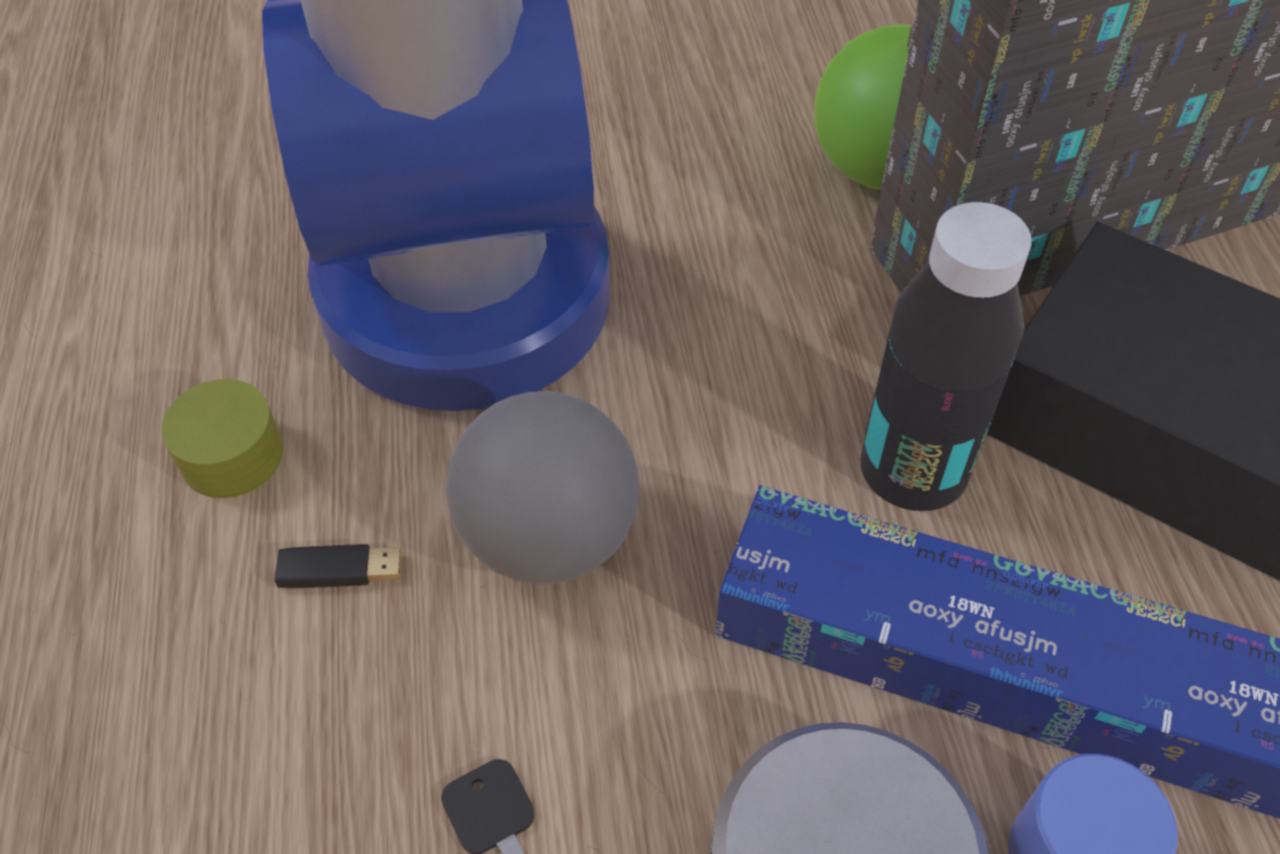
Operator: Less than 45 inches from the camera: is that where the plug at (336, 566) is? Yes or no?
Robot: Yes.
Operator: Less than 21 inches from the camera: is that where the bottle at (947, 359) is? Yes or no?
Robot: Yes.
Operator: Less than 20 inches from the camera: is that where the key at (489, 808) is? Yes or no?
Robot: Yes.
Operator: Less than 30 inches from the camera: is that where the spot at (533, 460) is? Yes or no?
Robot: Yes.
Operator: Less than 40 inches from the camera: is that where the cylinder at (223, 438) is? Yes or no?
Robot: Yes.
Operator: Less than 9 inches from the camera: is that where the spot at (885, 89) is? Yes or no?
Robot: No.
Operator: How far away does the spot at (771, 335) sit from the point where this was shot? Use a full sentence.
Robot: Relative to the camera, the spot at (771, 335) sits at a depth of 21.6 inches.
Operator: From the camera, how far is the spot at (1060, 677)? Use a full sentence.
Robot: The camera's distance to the spot at (1060, 677) comes out to 16.3 inches.
